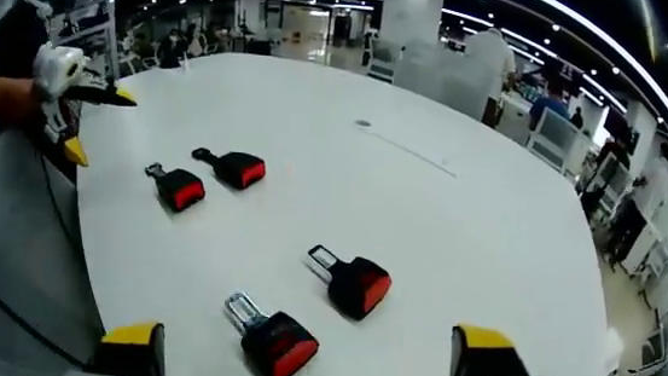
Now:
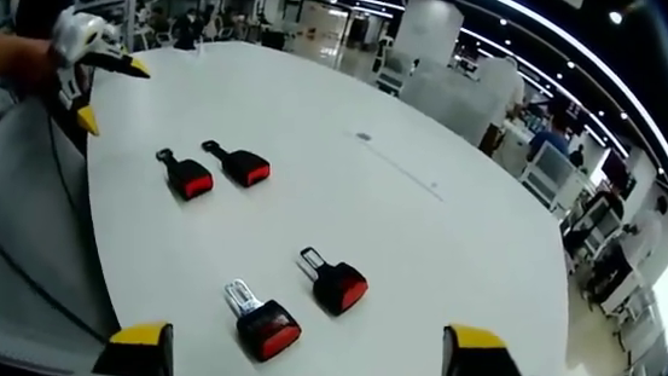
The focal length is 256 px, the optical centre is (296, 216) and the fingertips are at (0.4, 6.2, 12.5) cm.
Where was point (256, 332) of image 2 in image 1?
[266, 351]
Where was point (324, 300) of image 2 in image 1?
[342, 304]
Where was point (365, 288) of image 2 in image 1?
[388, 283]
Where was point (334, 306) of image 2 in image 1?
[354, 310]
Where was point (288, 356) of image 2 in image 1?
[306, 373]
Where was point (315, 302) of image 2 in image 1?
[332, 307]
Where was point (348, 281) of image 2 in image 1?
[368, 278]
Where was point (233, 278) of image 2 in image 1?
[234, 290]
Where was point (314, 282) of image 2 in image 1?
[328, 284]
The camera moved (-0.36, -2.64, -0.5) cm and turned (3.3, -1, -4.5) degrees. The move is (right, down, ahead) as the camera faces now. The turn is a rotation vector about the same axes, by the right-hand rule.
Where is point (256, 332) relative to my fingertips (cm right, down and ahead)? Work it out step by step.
Match in image 1: (266, 351)
Lens distortion: too large to triangulate
Depth ≈ 20.9 cm
Right of the camera ≈ -3.5 cm
Down from the camera ≈ 10.3 cm
Offset = (right, down, depth) − fingertips = (-3.5, 10.3, 20.9) − (0.4, 6.2, 12.5) = (-3.9, 4.1, 8.4) cm
Would the fingertips close on that exact spot? no
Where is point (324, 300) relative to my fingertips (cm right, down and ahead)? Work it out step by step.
Match in image 1: (342, 304)
Lens distortion: too large to triangulate
Depth ≈ 26.5 cm
Right of the camera ≈ 3.1 cm
Down from the camera ≈ 9.1 cm
Offset = (right, down, depth) − fingertips = (3.1, 9.1, 26.5) − (0.4, 6.2, 12.5) = (2.7, 2.9, 14.0) cm
Would the fingertips close on that exact spot? no
